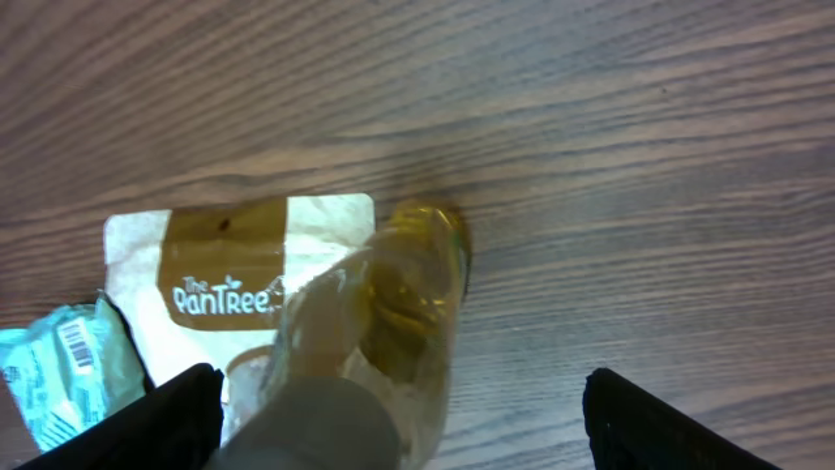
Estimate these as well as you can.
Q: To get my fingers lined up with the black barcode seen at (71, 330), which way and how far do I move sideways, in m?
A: 0.188 metres left.
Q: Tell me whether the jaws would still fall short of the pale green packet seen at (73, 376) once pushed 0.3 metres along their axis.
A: Nope.
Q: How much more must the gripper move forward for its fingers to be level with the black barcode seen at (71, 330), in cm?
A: ~11.3 centimetres.
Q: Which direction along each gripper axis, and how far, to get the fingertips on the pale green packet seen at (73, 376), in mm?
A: 186 millimetres left, then 94 millimetres down, then 102 millimetres forward.
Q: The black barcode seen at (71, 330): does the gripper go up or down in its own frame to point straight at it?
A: Down.
